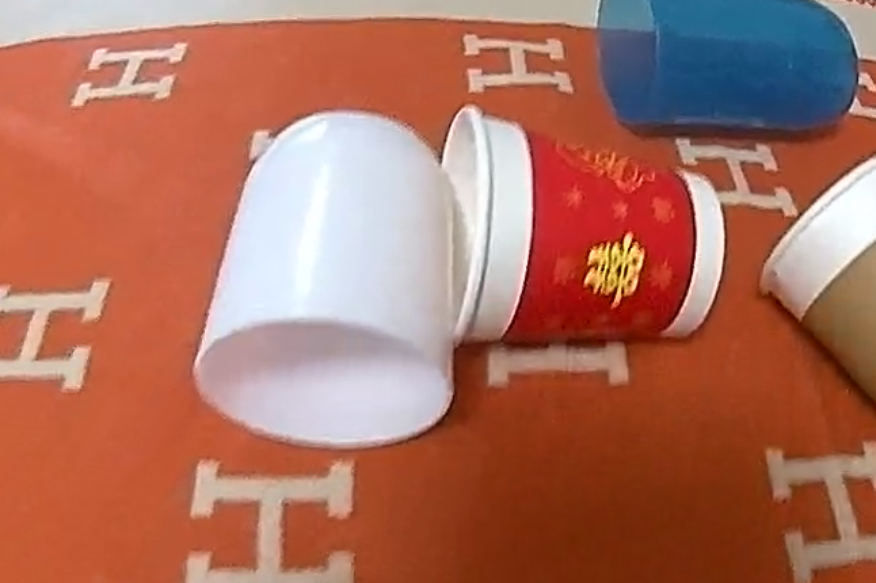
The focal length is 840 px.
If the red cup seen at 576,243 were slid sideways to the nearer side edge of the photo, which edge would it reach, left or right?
right
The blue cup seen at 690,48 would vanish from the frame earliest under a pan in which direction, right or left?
left
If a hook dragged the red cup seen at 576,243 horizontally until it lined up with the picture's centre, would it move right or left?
left
